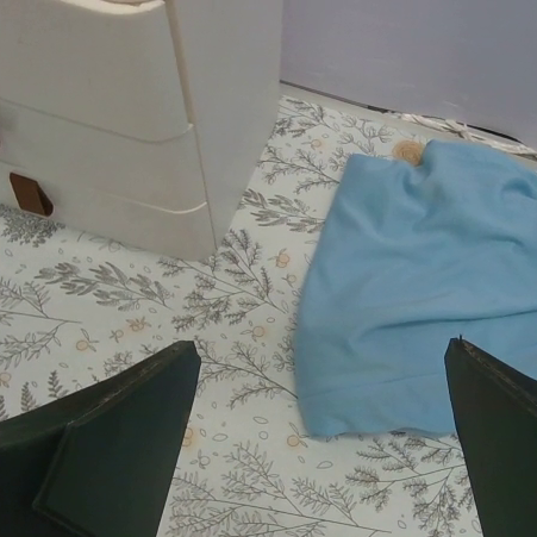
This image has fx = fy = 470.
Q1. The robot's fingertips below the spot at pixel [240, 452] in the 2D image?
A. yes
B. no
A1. B

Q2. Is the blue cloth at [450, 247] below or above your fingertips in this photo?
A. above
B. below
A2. A

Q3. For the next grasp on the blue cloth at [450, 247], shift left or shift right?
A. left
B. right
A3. B

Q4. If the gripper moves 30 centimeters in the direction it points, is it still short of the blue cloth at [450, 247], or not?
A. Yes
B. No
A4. B

